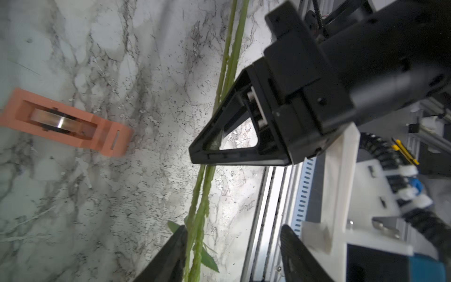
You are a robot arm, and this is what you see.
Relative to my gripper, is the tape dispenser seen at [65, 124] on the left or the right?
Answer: left
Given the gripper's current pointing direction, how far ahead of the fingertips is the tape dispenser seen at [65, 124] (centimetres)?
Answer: 11.5
